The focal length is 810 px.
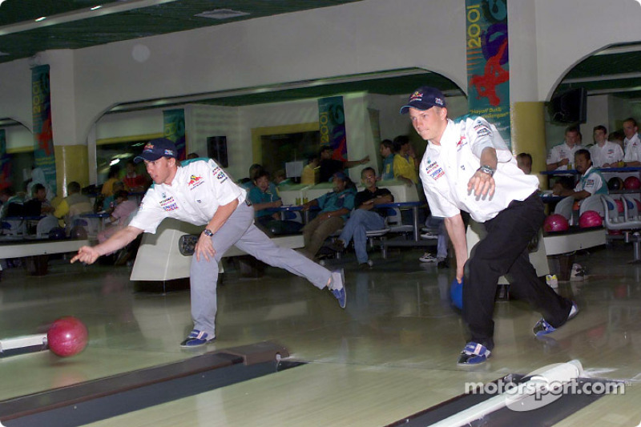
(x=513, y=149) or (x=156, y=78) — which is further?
(x=156, y=78)

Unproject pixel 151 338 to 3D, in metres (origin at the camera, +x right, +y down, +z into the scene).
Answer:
(-1.09, 0.81, 5.23)

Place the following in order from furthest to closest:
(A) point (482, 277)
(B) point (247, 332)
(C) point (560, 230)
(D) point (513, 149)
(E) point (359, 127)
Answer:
(E) point (359, 127), (D) point (513, 149), (C) point (560, 230), (B) point (247, 332), (A) point (482, 277)

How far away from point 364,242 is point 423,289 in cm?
216

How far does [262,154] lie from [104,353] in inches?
500

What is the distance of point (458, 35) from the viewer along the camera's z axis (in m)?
9.98

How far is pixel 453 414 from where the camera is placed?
2.90 metres

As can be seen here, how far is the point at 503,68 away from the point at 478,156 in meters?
6.18

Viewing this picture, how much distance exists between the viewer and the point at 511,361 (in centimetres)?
393

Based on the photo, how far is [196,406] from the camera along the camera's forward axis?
338 cm

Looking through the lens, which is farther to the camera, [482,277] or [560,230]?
[560,230]

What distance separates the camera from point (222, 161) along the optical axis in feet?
53.2

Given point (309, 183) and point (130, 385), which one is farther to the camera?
point (309, 183)

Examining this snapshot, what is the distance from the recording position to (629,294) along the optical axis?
609cm

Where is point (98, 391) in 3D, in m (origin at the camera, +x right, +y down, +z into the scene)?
(-0.96, 0.77, 3.51)

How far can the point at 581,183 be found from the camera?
891 centimetres

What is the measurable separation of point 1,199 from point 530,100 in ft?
29.4

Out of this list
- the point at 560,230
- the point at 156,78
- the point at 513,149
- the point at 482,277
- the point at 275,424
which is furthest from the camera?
the point at 156,78

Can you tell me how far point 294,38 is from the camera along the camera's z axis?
37.4ft

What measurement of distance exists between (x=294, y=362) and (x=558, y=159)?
25.1ft

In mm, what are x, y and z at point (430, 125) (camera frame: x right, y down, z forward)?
(519, -415, 3805)

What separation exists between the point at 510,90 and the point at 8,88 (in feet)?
32.2

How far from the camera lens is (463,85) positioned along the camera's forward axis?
10016mm
